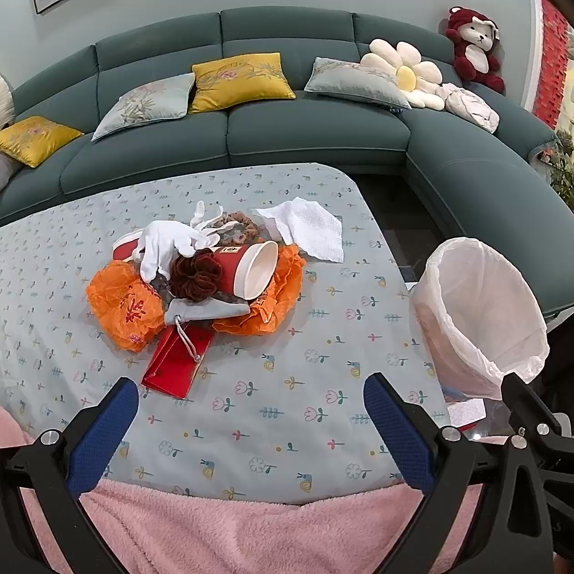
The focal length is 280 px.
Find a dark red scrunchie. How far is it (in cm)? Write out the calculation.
Pixel: (198, 273)
Endpoints: (190, 257), (202, 300)
Apparent span = sqrt((202 - 190)^2 + (300 - 257)^2) = 45 px
Real span ≈ 5.7 cm
Distance from the camera = focal length * real span / apparent span = 280 * 5.7 / 45 = 35.5 cm
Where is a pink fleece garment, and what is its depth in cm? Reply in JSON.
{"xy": [248, 536], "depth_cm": 18.6}
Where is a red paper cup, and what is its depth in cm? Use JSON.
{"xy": [243, 273], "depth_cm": 32.1}
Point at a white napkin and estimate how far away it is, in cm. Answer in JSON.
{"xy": [309, 227], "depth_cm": 40.4}
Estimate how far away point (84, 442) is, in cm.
6.7
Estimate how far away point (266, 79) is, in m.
0.88
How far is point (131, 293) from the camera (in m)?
0.34
